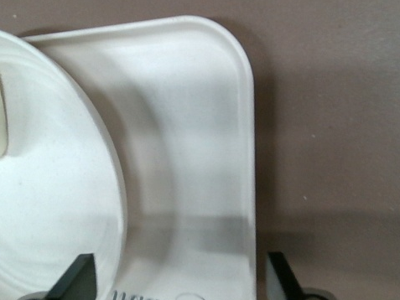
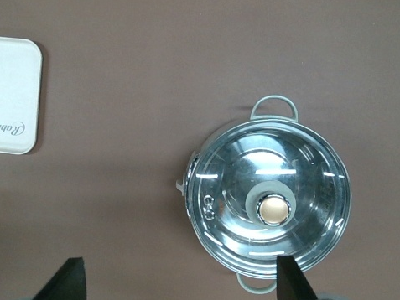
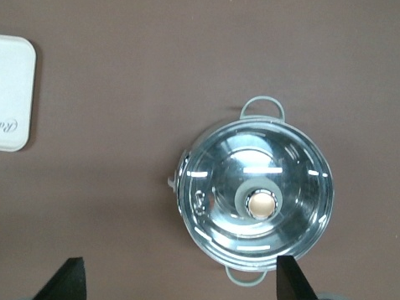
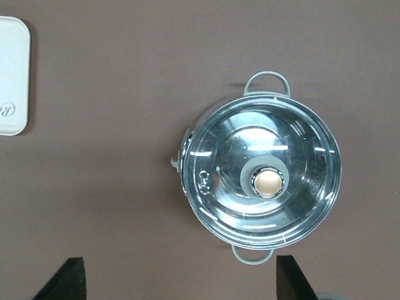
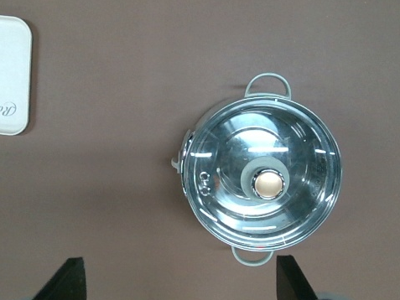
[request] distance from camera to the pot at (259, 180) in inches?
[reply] approximately 17.5 inches
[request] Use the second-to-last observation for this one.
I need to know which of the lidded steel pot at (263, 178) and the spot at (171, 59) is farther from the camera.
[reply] the spot at (171, 59)
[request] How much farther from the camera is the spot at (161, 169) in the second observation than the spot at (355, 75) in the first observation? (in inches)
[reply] 18.9 inches
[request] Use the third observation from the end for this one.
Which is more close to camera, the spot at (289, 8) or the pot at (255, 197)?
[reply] the pot at (255, 197)
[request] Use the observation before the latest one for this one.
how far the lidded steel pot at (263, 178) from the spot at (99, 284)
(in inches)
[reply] approximately 17.4 inches
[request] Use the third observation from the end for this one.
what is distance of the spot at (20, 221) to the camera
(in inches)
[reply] approximately 25.8 inches
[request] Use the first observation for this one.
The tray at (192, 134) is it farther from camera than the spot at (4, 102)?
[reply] no
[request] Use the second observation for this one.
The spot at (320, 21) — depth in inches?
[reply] approximately 22.9 inches
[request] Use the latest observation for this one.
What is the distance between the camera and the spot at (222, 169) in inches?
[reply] approximately 22.2 inches
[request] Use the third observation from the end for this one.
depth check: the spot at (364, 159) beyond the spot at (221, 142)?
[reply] yes
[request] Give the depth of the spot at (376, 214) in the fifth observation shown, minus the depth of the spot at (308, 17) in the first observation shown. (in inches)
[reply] 19.3 inches
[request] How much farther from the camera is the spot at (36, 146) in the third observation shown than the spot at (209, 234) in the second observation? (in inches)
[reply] 5.5 inches
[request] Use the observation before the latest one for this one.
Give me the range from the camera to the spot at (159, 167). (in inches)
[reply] approximately 25.0 inches
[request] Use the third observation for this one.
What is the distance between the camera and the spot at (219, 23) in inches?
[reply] approximately 24.2 inches
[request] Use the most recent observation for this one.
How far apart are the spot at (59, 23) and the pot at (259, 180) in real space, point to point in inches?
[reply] approximately 18.4 inches
